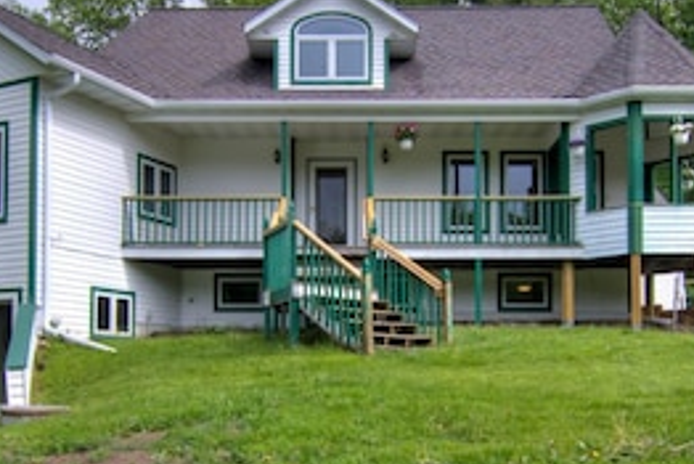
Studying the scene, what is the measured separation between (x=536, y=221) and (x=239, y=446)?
1142cm

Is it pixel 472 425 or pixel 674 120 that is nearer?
pixel 472 425

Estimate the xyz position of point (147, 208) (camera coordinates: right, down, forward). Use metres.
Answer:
(-3.62, -0.40, 16.33)

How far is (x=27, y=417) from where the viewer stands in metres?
9.49

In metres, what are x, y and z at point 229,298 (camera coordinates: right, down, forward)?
(-2.23, 1.28, 16.88)

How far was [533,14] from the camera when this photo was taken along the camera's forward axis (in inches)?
796

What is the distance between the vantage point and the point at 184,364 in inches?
443

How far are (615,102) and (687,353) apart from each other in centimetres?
653

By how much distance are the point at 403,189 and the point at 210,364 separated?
786 cm

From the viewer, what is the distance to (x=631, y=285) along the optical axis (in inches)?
601

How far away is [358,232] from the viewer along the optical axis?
17.6 m

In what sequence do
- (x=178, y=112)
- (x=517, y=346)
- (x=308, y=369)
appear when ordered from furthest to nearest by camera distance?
(x=178, y=112)
(x=517, y=346)
(x=308, y=369)

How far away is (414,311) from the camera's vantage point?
478 inches

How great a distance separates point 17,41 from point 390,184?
729 centimetres

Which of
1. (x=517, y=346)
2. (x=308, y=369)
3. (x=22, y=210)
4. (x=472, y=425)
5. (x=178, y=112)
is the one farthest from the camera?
(x=178, y=112)

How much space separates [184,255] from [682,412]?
10568 millimetres

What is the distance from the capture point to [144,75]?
17280 mm

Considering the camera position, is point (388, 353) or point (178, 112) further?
point (178, 112)

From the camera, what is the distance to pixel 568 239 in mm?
16044

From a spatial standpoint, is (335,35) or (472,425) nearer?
(472,425)

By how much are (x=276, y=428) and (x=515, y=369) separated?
11.7 ft

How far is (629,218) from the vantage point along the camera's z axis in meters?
15.2

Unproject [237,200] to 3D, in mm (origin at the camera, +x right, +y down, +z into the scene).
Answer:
(-1910, -516, 15682)
